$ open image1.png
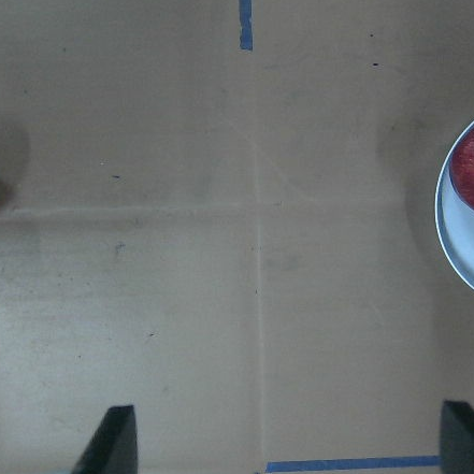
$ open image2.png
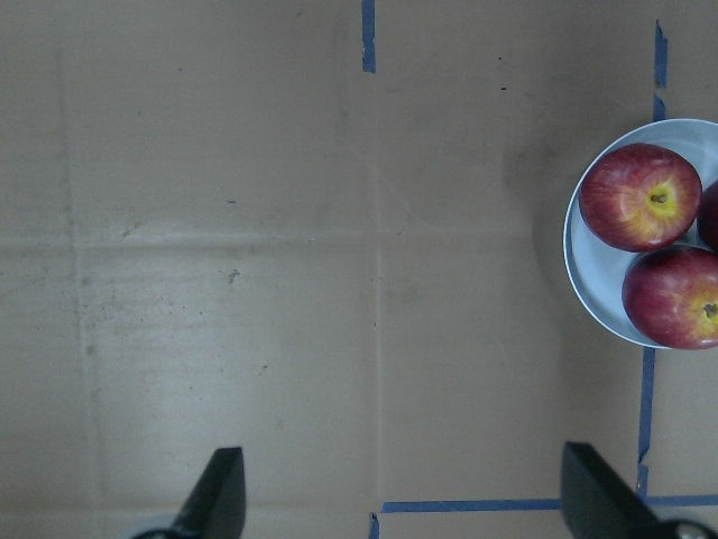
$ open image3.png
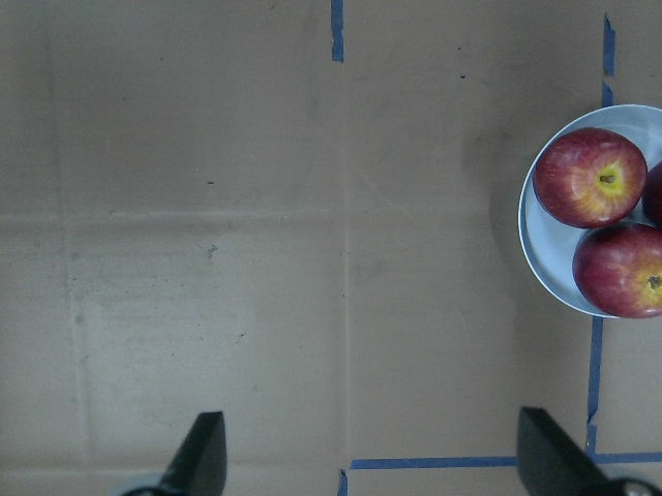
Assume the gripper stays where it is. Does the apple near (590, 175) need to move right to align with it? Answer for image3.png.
no
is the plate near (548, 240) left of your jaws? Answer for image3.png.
no
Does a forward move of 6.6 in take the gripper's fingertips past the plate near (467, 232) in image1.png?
no
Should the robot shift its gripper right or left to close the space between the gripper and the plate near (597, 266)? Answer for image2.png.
right
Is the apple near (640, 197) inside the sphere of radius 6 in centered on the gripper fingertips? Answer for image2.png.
no
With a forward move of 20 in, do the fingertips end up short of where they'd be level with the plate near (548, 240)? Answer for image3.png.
no
